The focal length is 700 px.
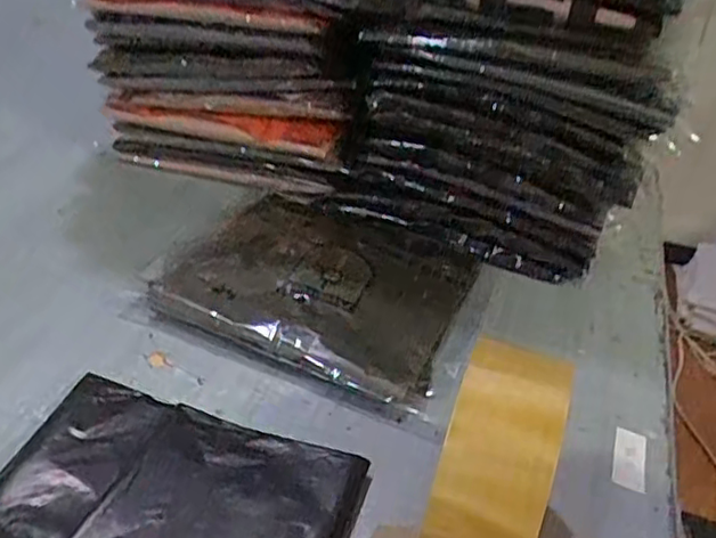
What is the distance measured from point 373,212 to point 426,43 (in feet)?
0.542

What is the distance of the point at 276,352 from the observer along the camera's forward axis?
0.494 meters

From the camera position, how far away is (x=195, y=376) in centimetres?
48.8

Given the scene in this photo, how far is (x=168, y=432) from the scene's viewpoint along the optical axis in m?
0.428

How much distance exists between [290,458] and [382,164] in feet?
1.028

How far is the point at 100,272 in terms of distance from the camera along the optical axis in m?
0.562

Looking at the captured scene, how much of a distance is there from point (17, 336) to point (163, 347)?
102 millimetres

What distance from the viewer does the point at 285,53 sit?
0.618 m

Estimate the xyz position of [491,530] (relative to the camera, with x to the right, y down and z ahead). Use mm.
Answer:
(59, 116, 310)

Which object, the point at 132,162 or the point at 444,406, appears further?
the point at 132,162

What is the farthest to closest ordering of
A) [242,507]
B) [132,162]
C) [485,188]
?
[132,162], [485,188], [242,507]

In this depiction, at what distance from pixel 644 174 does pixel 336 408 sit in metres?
0.317

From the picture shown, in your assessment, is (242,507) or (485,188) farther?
(485,188)

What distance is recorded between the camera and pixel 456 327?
1.817ft

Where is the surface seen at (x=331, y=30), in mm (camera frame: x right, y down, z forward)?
(-23, -206, 603)

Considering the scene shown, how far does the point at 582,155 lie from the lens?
0.558 metres

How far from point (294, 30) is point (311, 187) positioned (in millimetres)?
147

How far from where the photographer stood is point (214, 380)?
48.6 cm

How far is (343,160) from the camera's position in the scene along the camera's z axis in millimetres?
653

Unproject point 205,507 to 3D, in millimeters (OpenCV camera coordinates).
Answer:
(-83, 131, 383)

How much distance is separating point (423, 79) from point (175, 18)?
232 mm

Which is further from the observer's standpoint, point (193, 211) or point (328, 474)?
point (193, 211)

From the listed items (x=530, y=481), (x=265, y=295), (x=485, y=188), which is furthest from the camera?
(x=485, y=188)
